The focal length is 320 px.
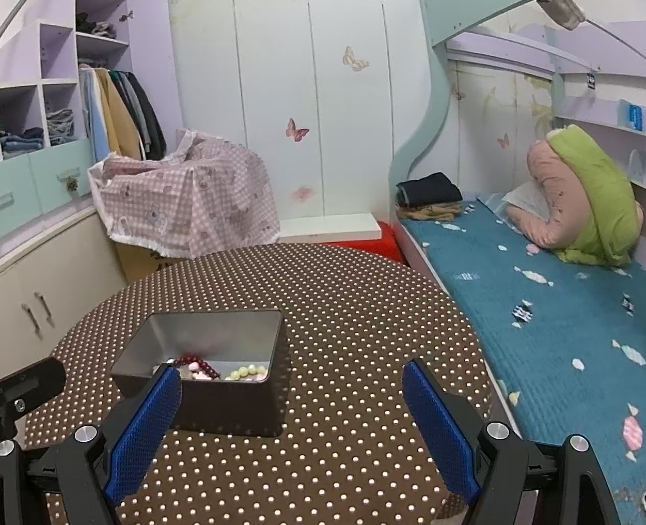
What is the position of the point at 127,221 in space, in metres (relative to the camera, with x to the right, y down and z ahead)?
(-0.736, -0.170, 1.047)

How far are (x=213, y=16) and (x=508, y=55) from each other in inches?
67.35

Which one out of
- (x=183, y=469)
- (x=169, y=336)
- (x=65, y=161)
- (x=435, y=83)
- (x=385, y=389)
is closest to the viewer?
(x=183, y=469)

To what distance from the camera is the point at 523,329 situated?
75.7cm

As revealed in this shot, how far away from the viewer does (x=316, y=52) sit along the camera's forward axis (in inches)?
57.64

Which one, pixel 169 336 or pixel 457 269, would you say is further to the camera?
pixel 457 269

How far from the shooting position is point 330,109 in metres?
1.61

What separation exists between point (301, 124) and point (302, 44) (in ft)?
1.54

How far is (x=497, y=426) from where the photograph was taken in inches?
2.53

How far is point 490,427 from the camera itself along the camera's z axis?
0.210 feet

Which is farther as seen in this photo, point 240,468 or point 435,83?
point 435,83

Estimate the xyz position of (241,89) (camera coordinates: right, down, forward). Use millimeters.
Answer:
(-422, -963, 1537)

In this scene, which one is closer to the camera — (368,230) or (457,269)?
(457,269)

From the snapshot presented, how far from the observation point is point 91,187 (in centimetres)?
98.8

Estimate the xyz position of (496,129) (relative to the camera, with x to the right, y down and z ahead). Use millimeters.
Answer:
(1064, -807, 1607)

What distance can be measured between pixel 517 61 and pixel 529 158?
695 mm

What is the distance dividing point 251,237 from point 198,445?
1276 mm

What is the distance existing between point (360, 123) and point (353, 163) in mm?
237

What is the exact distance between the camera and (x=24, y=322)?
0.61m

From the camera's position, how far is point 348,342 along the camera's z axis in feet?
1.14

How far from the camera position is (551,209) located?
115.5 cm

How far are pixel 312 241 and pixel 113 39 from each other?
1.67m

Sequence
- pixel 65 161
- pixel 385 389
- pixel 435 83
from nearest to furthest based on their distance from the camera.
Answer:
1. pixel 385 389
2. pixel 65 161
3. pixel 435 83
